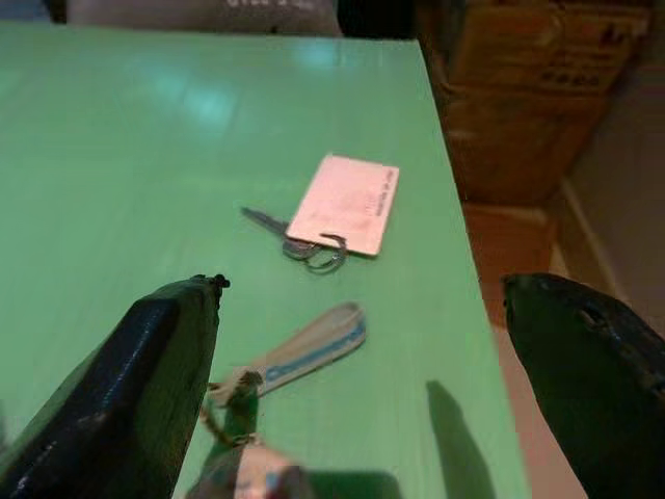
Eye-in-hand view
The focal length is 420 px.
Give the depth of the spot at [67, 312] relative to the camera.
It's 18.5 cm away.
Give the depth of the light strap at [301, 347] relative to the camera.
It's 16.8 cm away.
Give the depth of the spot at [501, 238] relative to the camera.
It's 92.8 cm away.
